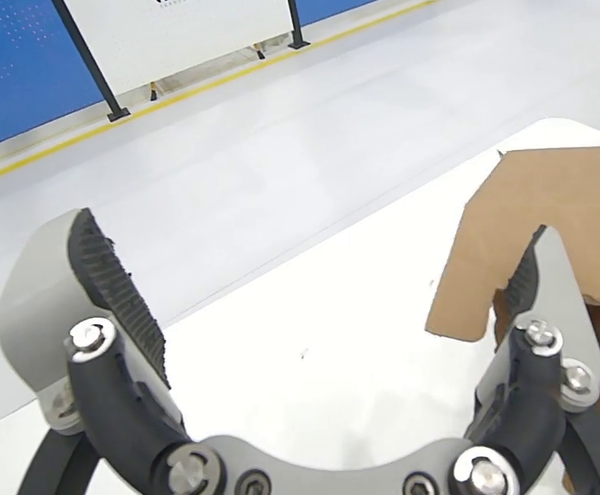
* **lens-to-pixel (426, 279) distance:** 0.48 m
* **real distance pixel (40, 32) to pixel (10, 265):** 1.38 m
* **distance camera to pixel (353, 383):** 0.42 m
